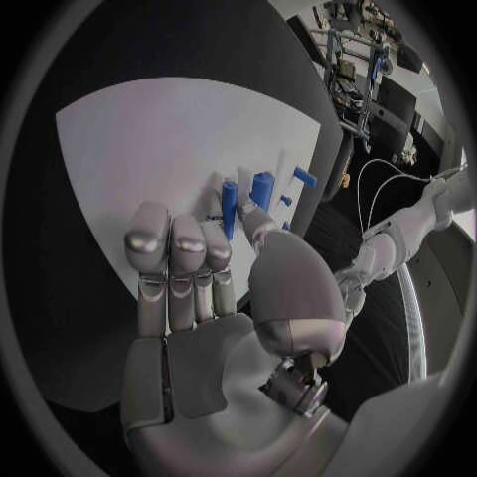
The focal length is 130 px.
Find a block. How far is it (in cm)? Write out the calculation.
Position in the image: (262, 188)
Edge pixels: (252, 188), (273, 192)
Apparent span = √((273 − 252)² + (192 − 188)²) = 21 px
True span ≈ 2.5 cm
Depth = focal length × true span / apparent span = 130 × 2.5 / 21 = 15.5 cm
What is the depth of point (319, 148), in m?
0.29
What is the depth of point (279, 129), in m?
0.15
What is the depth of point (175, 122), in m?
0.08
